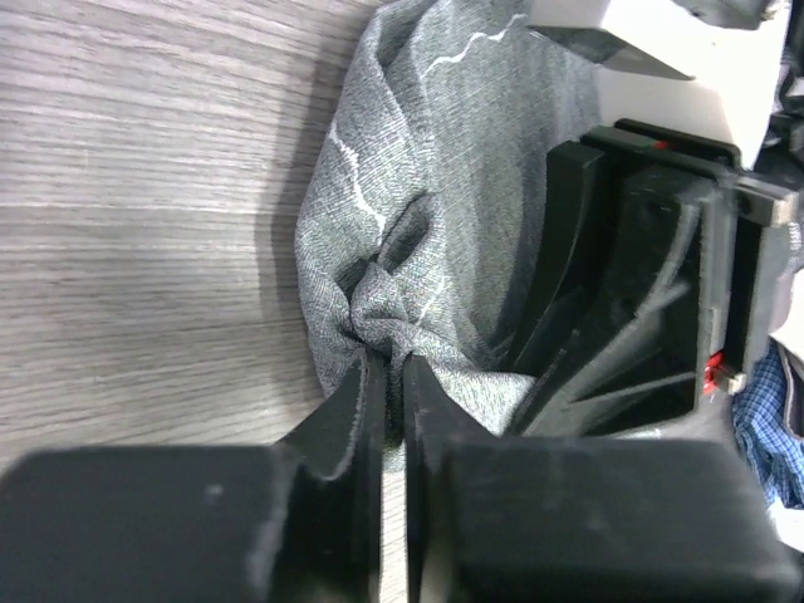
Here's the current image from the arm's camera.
gap between jaw tips and the cloth near [420, 226]? (in cm) Leave out the unit.

4.7

